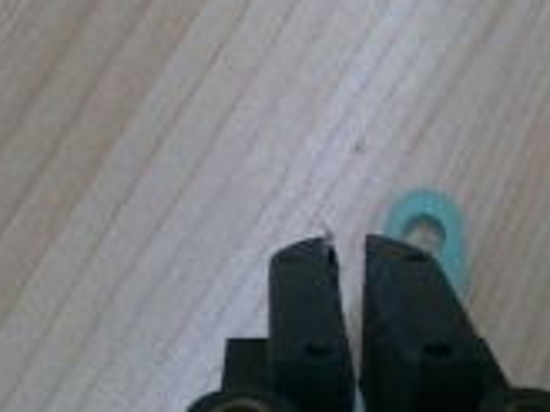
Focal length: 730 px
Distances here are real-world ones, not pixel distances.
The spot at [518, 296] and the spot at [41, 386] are 95 mm apart.
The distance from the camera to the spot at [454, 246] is 138 mm.
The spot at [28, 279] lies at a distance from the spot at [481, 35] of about 104 mm.
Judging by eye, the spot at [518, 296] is 135 mm from the camera.
